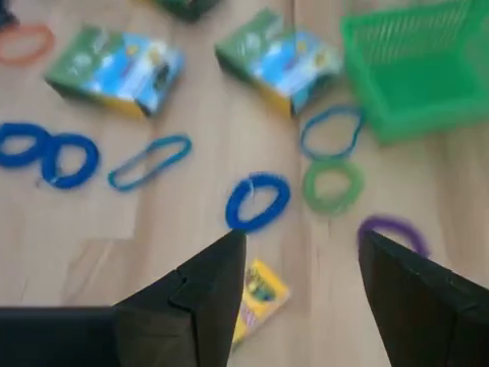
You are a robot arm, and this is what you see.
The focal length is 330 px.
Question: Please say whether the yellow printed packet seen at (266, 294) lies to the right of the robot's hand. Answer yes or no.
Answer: No

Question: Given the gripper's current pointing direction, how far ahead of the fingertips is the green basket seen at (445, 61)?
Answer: About 11 inches

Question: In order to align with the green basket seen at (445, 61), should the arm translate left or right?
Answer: Right

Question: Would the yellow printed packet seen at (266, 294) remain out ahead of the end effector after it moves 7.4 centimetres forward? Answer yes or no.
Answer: Yes

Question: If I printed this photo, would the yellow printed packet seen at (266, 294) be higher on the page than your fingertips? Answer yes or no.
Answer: No

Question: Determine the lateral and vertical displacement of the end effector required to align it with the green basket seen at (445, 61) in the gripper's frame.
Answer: 6 inches right, 2 inches up

